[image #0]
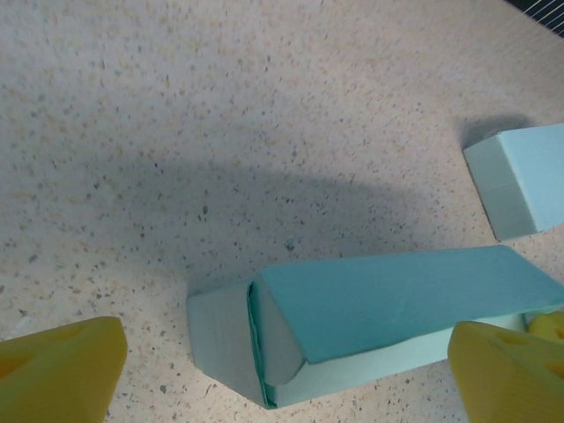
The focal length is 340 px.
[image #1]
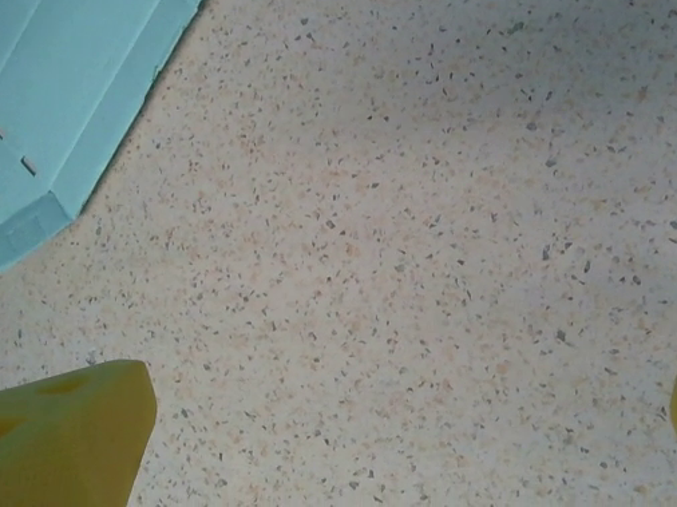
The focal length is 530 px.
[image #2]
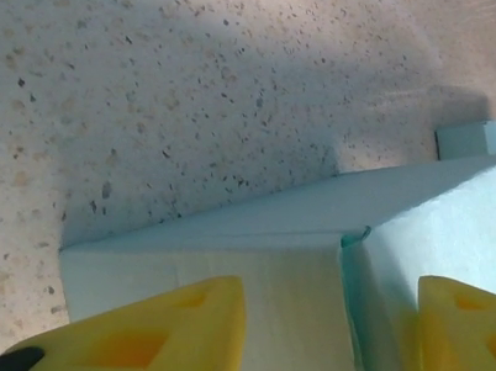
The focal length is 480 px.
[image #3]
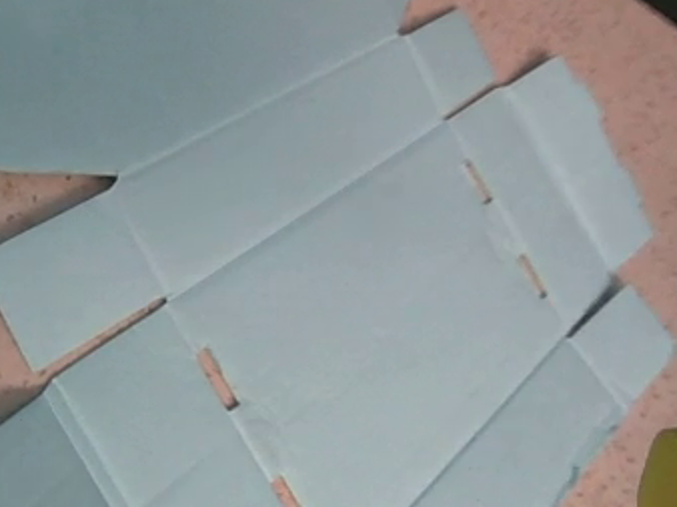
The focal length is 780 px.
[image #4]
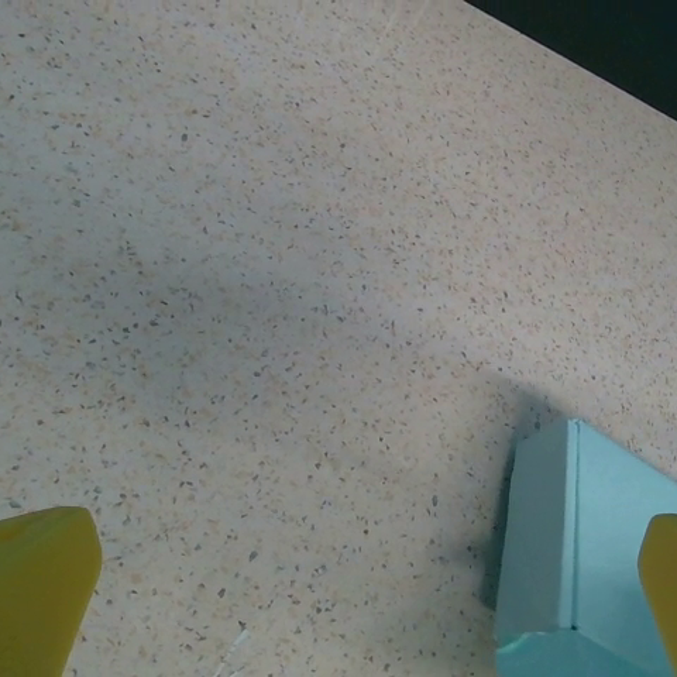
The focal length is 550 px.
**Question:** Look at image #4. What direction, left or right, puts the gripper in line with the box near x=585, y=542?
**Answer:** I'm going with right.

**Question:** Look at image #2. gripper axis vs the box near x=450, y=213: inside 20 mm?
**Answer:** No.

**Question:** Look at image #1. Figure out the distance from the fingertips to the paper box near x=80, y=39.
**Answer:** I'd put it at 342 mm.

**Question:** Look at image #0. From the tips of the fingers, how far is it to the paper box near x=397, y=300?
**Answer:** Close to 57 mm.

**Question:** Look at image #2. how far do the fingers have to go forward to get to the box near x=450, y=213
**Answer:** The box near x=450, y=213: 33 mm.

